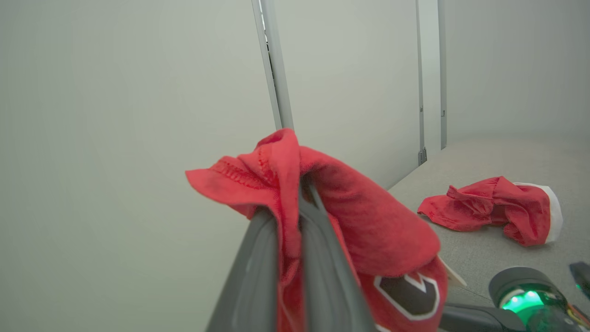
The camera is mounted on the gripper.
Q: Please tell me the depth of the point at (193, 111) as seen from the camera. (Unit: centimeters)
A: Roughly 55.5 cm
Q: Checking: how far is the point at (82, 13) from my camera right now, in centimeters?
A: Roughly 39.6 cm
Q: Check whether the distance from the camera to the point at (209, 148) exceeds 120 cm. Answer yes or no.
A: No
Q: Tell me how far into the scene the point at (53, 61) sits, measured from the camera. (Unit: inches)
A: Roughly 14.9 in
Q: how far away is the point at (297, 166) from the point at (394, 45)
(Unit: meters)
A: Roughly 1.328 m
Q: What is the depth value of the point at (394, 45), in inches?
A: Roughly 45.5 in
